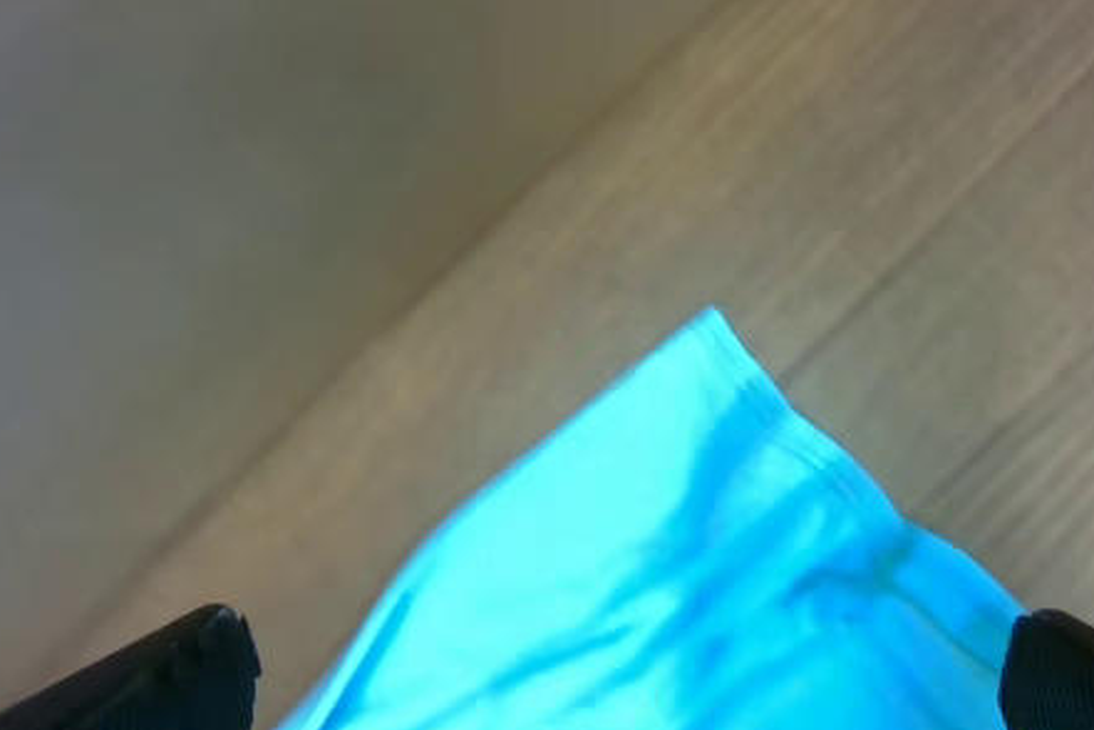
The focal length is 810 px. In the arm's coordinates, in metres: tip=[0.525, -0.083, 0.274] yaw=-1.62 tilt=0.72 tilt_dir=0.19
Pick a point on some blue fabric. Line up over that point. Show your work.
Blue fabric: pixel (675, 631)
Where the gripper would land: (756, 595)
Error right in the picture ≈ -0.037 m
Error up in the picture ≈ -0.016 m
Picture right, in the arm's axes = (cos(yaw), sin(yaw)) = (cos(-1.62), sin(-1.62)) = (-0.049, -0.999)
Picture up, in the arm's axes = (-sin(yaw), cos(yaw)) = (0.999, -0.049)
Move = error right × picture right + error up × picture up = -0.037 × (-0.049, -0.999) + (-0.016) × (0.999, -0.049) = (-0.014, 0.038) m
Goal = tip + move = (0.525, -0.083) + (-0.014, 0.038) = (0.511, -0.045) m
Length of the move = √((-0.014)² + 0.038²) = 0.040 m
Lined up before the move (within 0.02 m)? 0.040 ≥ 0.02, so no
